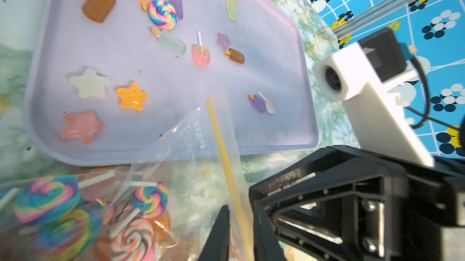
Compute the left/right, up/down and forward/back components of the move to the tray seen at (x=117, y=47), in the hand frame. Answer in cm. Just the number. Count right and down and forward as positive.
[-10.4, -7.2, +9.4]
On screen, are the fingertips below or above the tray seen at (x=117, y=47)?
below
